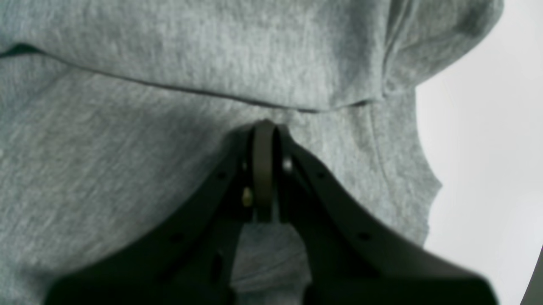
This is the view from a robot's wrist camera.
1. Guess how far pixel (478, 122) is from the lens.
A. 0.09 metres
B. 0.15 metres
B. 0.15 metres
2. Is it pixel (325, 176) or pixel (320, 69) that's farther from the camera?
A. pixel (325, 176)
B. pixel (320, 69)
B. pixel (320, 69)
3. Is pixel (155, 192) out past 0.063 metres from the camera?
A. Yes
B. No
A. Yes
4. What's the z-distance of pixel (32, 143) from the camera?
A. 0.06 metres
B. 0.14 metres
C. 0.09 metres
C. 0.09 metres
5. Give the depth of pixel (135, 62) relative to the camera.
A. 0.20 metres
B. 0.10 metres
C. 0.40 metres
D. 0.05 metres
B. 0.10 metres
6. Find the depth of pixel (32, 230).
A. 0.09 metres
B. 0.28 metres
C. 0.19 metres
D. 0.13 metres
A. 0.09 metres
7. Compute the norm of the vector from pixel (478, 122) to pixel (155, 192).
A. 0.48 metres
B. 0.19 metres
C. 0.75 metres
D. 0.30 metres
B. 0.19 metres
